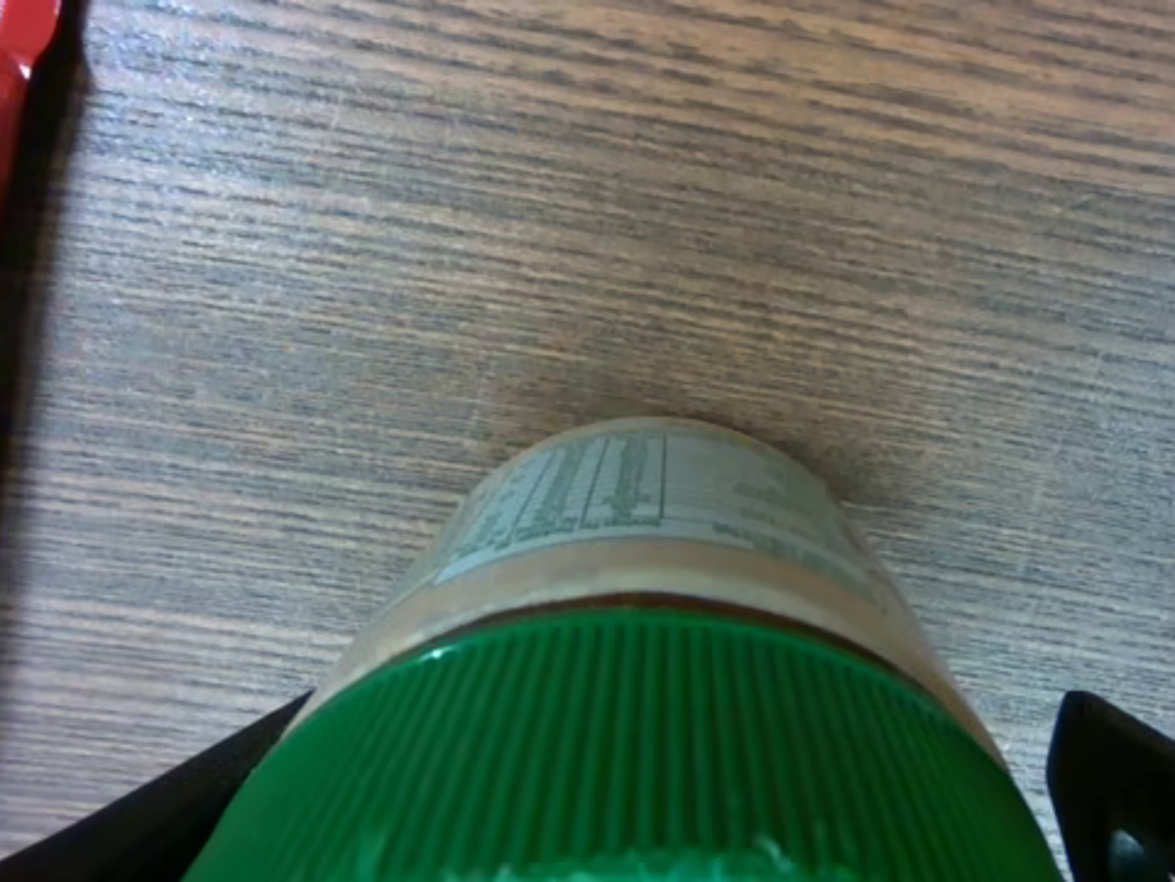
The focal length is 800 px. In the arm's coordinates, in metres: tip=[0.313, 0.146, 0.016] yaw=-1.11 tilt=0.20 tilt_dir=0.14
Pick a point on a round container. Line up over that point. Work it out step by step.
Round container: at (640, 697)
Spot straight below the gripper: (692, 622)
Offset right in the image: about -0.006 m
Offset up in the image: about 0.025 m (measured parallel to the ground, though from here the point appears below the landing spot)
Image right, in the arm's axes = (cos(yaw), sin(yaw)) = (cos(-1.11), sin(-1.11)) = (0.445, -0.896)
Image up, in the arm's axes = (-sin(yaw), cos(yaw)) = (0.896, 0.445)
Move = offset right * image right + offset up * image up = -0.006 * (0.445, -0.896) + 0.025 * (0.896, 0.445) = (0.020, 0.017) m
New position = tip + move = (0.313, 0.146) + (0.020, 0.017) = (0.333, 0.163) m
Length of the move = sqrt(0.020^2 + 0.017^2) = 0.026 m
Already lined up (within 0.02 m)? 0.026 >= 0.02, so no
